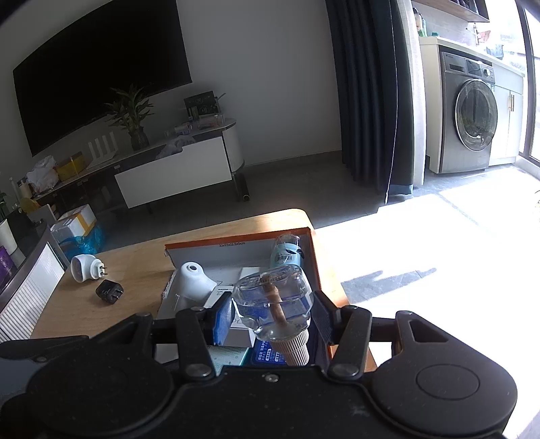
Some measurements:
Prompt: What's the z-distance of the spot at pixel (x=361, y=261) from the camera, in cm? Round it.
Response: 86

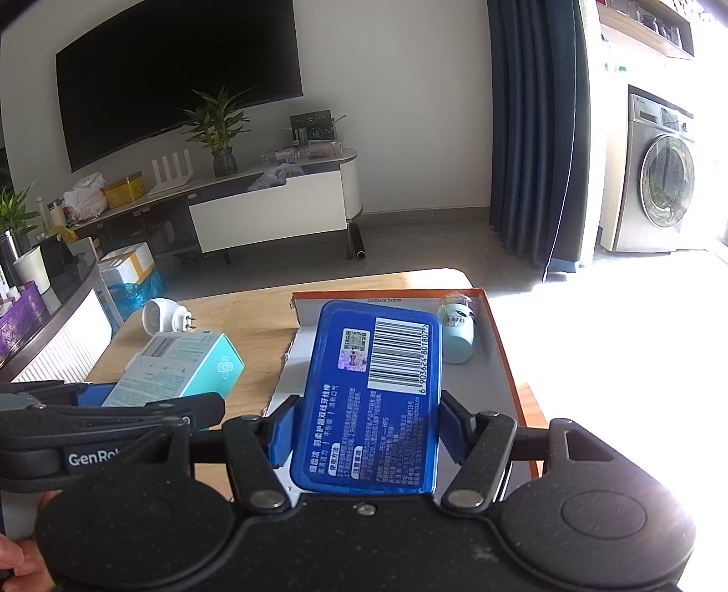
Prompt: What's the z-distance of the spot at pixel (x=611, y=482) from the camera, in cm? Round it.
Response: 5

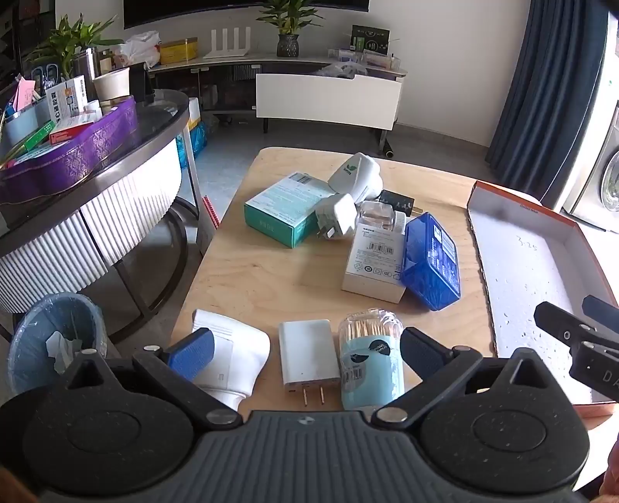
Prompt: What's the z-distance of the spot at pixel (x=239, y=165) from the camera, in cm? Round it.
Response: 116

